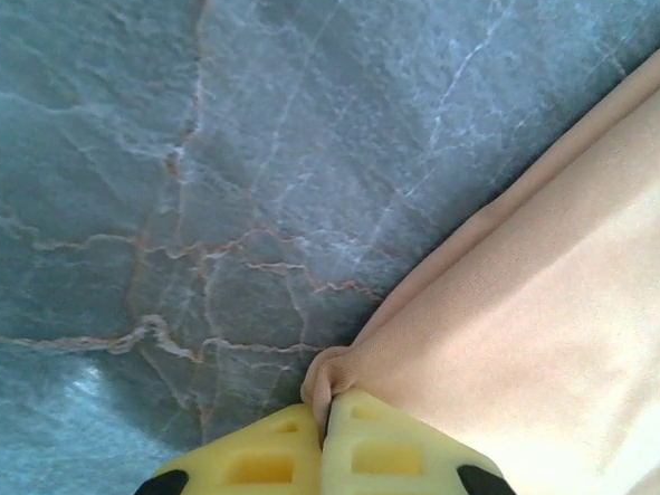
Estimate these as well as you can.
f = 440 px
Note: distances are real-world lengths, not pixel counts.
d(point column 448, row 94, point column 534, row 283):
4.0 centimeters
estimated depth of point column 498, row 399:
10.3 centimeters
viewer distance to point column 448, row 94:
7.6 centimeters
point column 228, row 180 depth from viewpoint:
6.6 centimeters
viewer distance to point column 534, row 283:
8.7 centimeters
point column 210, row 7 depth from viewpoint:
5.5 centimeters
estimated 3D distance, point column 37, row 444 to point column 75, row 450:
0.6 centimeters
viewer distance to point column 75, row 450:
7.5 centimeters
